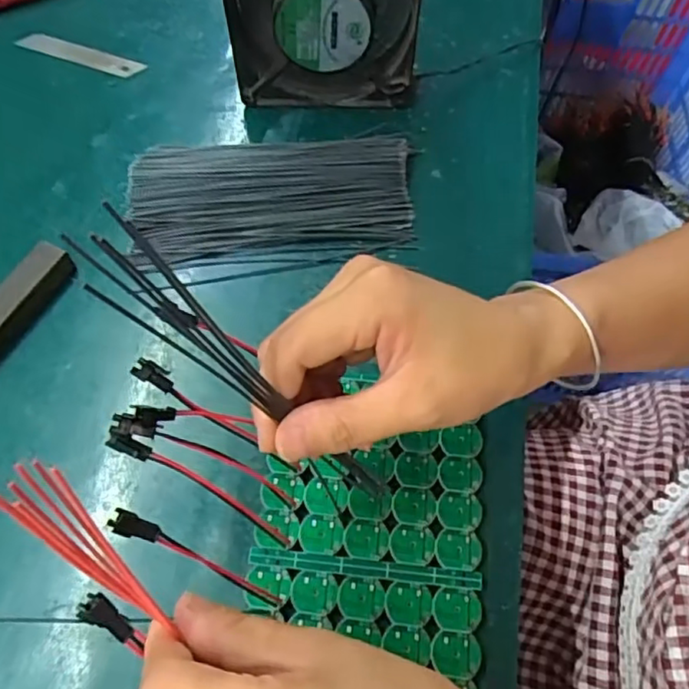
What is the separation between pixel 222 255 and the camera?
0.38 metres

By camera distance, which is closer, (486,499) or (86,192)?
(486,499)

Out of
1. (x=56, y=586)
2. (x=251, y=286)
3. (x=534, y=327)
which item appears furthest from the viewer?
(x=251, y=286)

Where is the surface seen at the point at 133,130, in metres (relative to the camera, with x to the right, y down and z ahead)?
(-0.147, -0.149, 0.428)

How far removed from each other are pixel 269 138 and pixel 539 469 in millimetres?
304

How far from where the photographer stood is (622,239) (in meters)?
0.97

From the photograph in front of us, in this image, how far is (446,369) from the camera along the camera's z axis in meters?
0.23

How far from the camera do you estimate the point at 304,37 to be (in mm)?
393

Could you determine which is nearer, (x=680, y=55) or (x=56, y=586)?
(x=56, y=586)

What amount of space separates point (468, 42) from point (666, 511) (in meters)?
0.36

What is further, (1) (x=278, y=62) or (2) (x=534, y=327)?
(1) (x=278, y=62)

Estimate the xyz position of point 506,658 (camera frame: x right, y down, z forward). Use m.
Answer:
(0.074, 0.143, 0.280)

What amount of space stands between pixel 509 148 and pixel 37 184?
12.52 inches

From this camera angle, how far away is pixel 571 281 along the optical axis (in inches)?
12.18

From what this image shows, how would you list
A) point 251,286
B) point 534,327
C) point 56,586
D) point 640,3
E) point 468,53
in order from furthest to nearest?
point 640,3 > point 468,53 > point 251,286 > point 56,586 > point 534,327

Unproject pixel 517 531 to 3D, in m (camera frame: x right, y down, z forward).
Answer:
(0.086, 0.093, 0.307)

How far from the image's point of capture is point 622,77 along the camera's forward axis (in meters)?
1.22

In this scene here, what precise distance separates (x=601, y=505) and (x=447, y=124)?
0.28 m

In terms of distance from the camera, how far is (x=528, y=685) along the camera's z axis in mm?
387

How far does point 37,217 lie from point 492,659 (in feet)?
1.19

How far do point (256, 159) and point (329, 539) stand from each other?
0.24 metres

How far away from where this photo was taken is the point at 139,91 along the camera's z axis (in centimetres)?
44.3

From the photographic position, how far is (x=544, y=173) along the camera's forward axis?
3.722 ft
